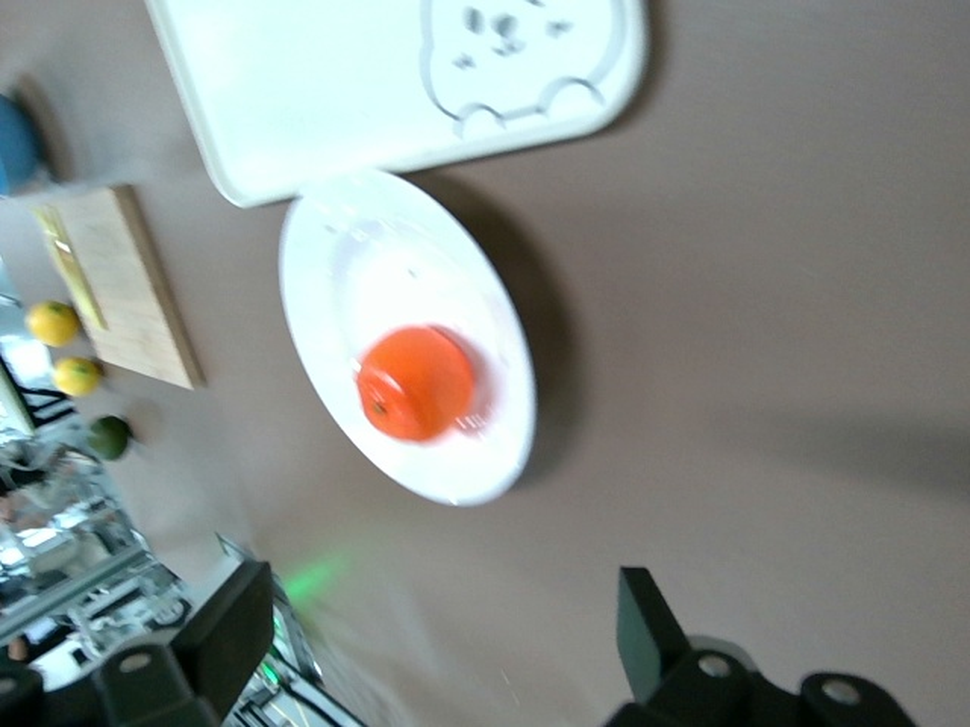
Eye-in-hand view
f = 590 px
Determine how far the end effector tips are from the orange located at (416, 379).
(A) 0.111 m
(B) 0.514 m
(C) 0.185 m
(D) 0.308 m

(C) 0.185 m

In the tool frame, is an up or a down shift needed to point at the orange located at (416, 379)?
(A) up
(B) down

(A) up

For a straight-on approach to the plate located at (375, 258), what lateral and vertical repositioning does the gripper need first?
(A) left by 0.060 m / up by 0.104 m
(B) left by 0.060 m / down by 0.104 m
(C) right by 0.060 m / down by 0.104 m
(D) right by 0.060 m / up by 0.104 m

(A) left by 0.060 m / up by 0.104 m

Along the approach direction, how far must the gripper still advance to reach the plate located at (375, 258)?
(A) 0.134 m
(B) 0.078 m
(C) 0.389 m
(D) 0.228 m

(D) 0.228 m

